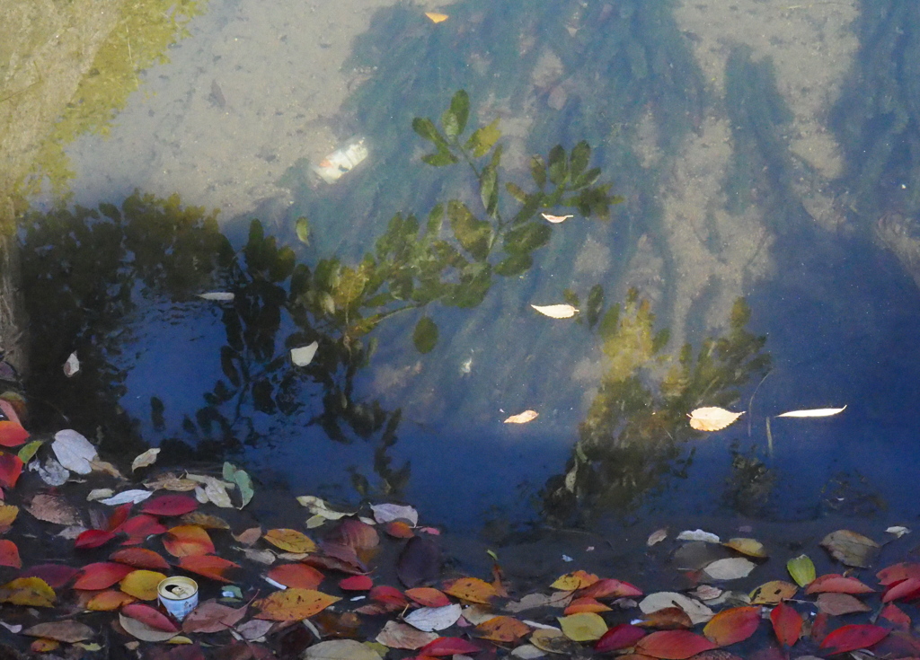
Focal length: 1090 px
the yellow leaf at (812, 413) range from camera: 169 centimetres.
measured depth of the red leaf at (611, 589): 151 centimetres.
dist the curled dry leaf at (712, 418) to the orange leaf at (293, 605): 71 centimetres.
